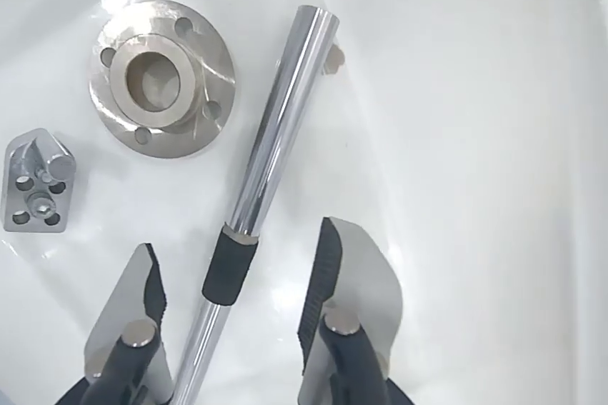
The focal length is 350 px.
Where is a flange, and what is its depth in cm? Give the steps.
Location: (163, 71)
Edges: (148, 155), (176, 2)
Size in the image = sqrt((176 - 148)**2 + (155 - 2)**2) = 156 px
Actual size ~ 6.2 cm
Distance = focal length * actual size / size in the image = 350 * 6.2 / 156 = 13.9 cm
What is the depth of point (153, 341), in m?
0.084
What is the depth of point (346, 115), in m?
0.149
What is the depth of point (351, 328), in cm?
8.3
